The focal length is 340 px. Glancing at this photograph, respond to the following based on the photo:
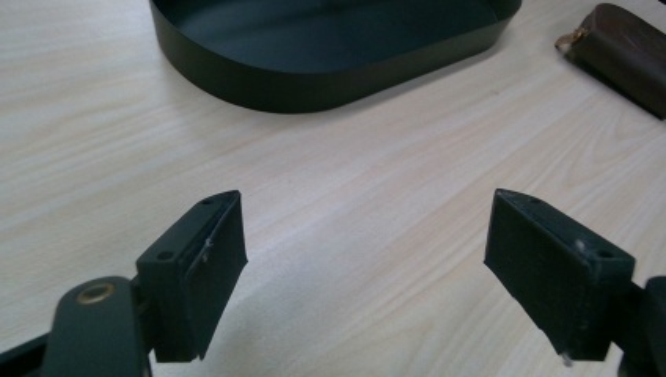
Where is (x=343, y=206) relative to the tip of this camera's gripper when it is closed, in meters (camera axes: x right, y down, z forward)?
(-0.005, 0.001, 0.054)

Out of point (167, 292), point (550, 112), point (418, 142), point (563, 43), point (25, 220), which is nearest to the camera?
point (167, 292)

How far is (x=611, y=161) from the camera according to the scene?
23.5 cm

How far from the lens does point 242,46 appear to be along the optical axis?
211mm

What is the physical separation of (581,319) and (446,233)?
0.348 feet

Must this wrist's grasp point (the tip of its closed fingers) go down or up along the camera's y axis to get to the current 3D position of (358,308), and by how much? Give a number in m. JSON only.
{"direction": "down", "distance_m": 0.042}

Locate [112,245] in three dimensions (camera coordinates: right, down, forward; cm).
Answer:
(-8.7, 2.3, 13.4)

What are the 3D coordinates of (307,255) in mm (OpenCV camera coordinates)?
(-11, 29, 150)

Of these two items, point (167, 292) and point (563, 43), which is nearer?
point (167, 292)

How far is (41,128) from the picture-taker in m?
0.155

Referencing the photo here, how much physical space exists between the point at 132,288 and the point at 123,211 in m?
0.093

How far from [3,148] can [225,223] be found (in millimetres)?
134

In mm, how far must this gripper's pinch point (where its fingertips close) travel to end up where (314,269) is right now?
47

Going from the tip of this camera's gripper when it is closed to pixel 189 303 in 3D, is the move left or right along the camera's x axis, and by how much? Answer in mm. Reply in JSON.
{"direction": "left", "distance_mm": 37}

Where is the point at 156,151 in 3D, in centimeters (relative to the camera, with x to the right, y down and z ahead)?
(-8.4, -1.8, 16.1)

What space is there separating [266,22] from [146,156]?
0.414 feet

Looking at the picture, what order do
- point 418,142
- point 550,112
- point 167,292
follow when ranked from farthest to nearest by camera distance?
point 550,112, point 418,142, point 167,292

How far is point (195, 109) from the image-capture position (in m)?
0.178

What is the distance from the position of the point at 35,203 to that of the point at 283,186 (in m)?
0.101

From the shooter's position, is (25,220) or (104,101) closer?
(25,220)

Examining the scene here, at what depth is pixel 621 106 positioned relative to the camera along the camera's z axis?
27.6 centimetres

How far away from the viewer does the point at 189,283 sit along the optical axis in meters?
0.066

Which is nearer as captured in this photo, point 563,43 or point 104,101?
point 104,101

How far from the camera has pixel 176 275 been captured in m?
0.063

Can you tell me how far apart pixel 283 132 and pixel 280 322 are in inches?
3.83

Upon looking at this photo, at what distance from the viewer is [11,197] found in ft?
0.447

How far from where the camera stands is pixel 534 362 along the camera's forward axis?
0.475ft
